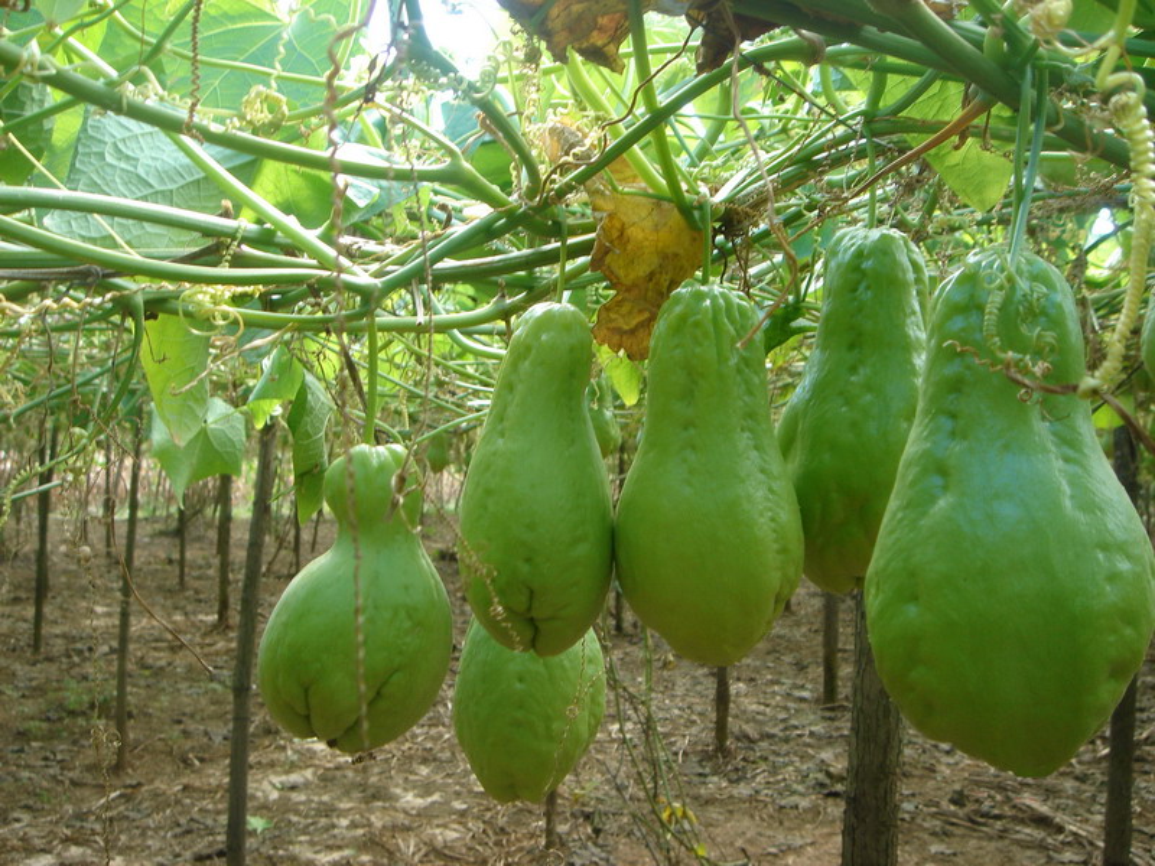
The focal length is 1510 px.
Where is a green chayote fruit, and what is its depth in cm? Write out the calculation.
Location: (708, 485)
Edge pixels: (705, 286), (711, 664)
Size in the image = √((711 − 705)² + (664 − 286)²) = 378 px
Physical size ≈ 15.3 cm
Depth = focal length × physical size ÷ size in the image = 1510 × 15.3 ÷ 378 = 61.1 cm
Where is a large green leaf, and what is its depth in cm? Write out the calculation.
Location: (134, 179)
Edge pixels: (68, 173), (220, 194)
Size in the image = √((220 − 68)² + (194 − 173)²) = 153 px
Physical size ≈ 8.7 cm
Depth = focal length × physical size ÷ size in the image = 1510 × 8.7 ÷ 153 = 85.9 cm
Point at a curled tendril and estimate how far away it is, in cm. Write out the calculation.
Location: (214, 306)
Edge pixels: (181, 306), (238, 311)
Size in the image = √((238 − 181)² + (311 − 306)²) = 57 px
Physical size ≈ 3.0 cm
Depth = focal length × physical size ÷ size in the image = 1510 × 3.0 ÷ 57 = 79.5 cm
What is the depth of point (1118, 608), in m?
0.538
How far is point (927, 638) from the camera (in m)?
0.545
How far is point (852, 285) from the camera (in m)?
0.652
